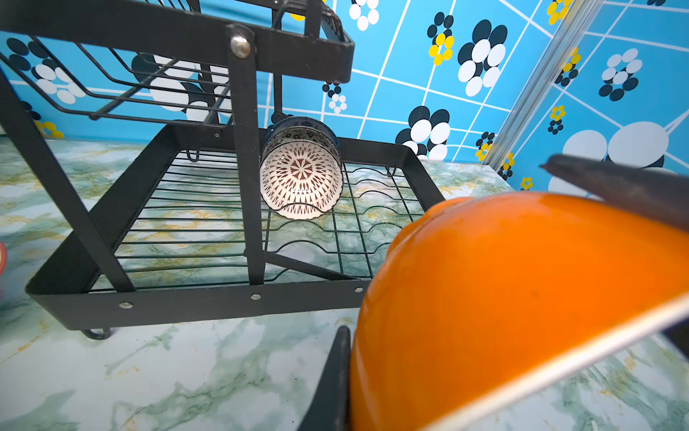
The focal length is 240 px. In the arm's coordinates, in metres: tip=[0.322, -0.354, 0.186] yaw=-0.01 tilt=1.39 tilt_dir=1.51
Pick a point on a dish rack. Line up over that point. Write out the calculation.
Dish rack: pixel (180, 250)
Going straight down, the gripper lands at: (356, 339)
Offset right in the image ~ -0.181 m
Offset up in the image ~ 0.159 m
Image right, in the arm's axes = (cos(yaw), sin(yaw)) = (cos(-0.01), sin(-0.01)) = (1.000, -0.010)
Image up, in the arm's axes = (-sin(yaw), cos(yaw)) = (0.010, 1.000)
Move = offset right * image right + offset up * image up = -0.181 * (1.000, -0.010) + 0.159 * (0.010, 1.000) = (-0.179, 0.161) m
Goal = tip + move = (0.322, -0.354) + (-0.179, 0.161) = (0.143, -0.193) m
Distance to move = sqrt((-0.179)**2 + 0.161**2) = 0.241 m
Lined up to begin with (within 0.02 m)? 0.241 >= 0.02, so no
